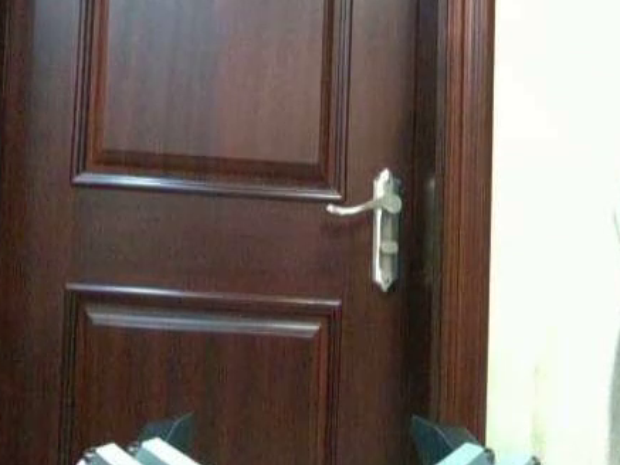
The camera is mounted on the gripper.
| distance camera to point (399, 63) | 807 millimetres. |
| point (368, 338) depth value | 765 millimetres. |
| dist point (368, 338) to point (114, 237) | 436 millimetres. |
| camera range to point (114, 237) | 734 millimetres. |
